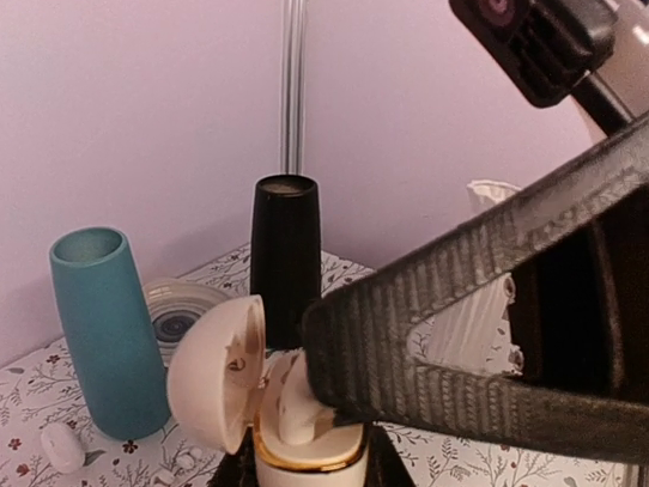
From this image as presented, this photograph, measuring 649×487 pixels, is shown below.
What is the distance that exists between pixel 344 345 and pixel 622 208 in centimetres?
5.5

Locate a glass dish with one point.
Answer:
(186, 308)

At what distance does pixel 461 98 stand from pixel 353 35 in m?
0.219

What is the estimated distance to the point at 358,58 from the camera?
25.53 inches

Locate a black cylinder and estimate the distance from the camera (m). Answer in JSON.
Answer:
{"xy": [285, 254], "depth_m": 0.460}

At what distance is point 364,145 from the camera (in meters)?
0.704

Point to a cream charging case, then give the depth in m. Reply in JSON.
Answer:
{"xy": [311, 464], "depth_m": 0.060}

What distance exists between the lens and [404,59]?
0.602 m

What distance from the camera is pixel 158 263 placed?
61.5 centimetres

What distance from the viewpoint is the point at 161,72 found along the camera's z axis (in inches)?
20.14

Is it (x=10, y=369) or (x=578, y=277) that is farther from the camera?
(x=10, y=369)

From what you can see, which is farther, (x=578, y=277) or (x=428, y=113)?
(x=428, y=113)

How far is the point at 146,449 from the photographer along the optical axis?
1.180ft

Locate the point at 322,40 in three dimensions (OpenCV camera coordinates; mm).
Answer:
(-1, -366, 674)

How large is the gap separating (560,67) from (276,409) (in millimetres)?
107

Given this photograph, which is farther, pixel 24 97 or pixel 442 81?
pixel 442 81

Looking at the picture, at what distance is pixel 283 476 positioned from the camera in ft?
0.200

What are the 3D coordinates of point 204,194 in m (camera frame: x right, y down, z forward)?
(-0.200, -0.081, 0.655)

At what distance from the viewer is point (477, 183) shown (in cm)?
41.8

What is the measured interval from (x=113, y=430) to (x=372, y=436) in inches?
14.97

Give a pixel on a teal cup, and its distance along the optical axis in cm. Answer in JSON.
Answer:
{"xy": [111, 326], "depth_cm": 30.5}
